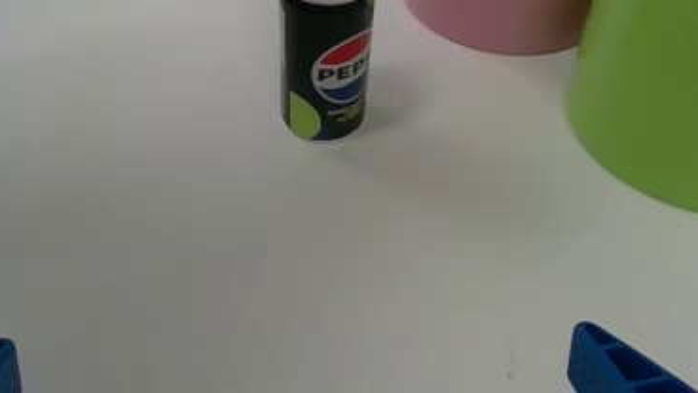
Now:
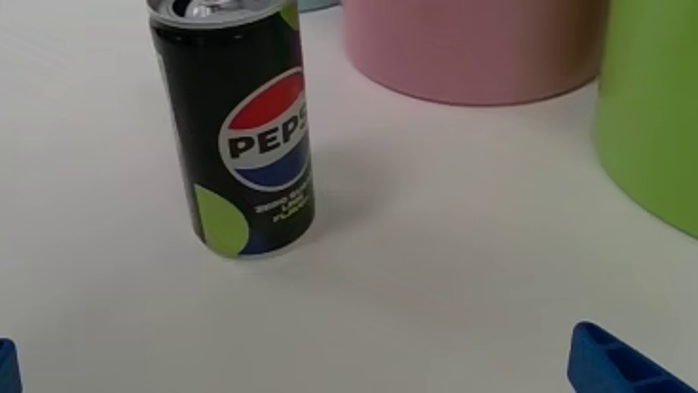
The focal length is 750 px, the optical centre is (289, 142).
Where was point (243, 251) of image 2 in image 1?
[315, 137]
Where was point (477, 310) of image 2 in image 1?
[457, 196]
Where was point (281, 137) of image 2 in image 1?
[352, 71]
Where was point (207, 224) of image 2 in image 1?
[293, 116]
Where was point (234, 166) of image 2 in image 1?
[319, 85]
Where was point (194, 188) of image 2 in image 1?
[289, 93]
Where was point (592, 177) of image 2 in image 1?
[556, 118]
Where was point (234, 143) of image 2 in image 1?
[321, 72]
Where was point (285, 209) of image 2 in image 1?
[346, 114]
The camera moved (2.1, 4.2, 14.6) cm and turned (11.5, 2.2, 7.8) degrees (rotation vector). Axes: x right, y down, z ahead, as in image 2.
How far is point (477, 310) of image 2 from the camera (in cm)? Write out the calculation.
Match in image 1: (457, 196)
Lens distortion: small
Corrected for the turn = (457, 196) rotated by (-11.5, -2.2, -7.8) degrees = (448, 328)
Disparity in x = 448 - 477 = -29 px
Pixels from centre = 448 - 289 = 159 px
Depth = (focal length × move right - pixels from centre × move ahead) / disparity = (750 × 2.1 - 159 × 14.6) / (-29) = (1575 - 2321.4) / (-29) = -746.4 / (-29) = 25.7 cm
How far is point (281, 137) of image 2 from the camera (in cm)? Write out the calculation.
Match in image 1: (352, 71)
Lens distortion: small
Corrected for the turn = (352, 71) rotated by (-11.5, -2.2, -7.8) degrees = (323, 216)
Disparity in y = 216 - 137 = 79 px
Pixels from centre = 216 - 142 = 74 px
Depth = (focal length × move down - pixels from centre × move ahead) / disparity = (750 × 4.2 - 74 × 14.6) / 79 = (3150 - 1080.4) / 79 = 2069.6 / 79 = 26.2 cm
